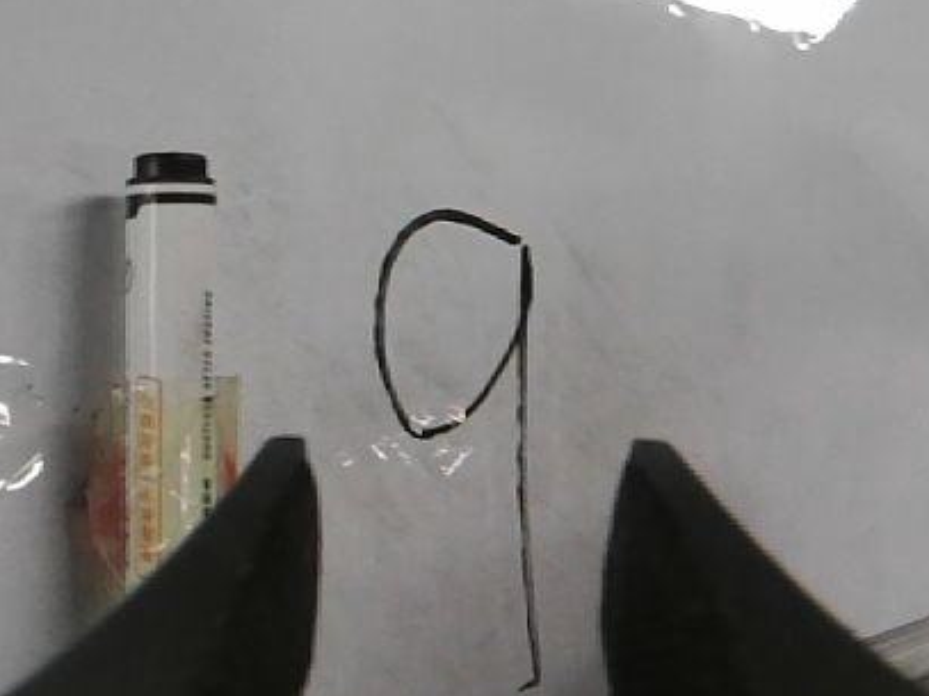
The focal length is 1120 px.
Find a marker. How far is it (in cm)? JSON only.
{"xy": [170, 188], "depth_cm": 19.9}
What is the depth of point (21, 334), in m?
0.195
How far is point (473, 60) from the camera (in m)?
0.269
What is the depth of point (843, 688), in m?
0.074
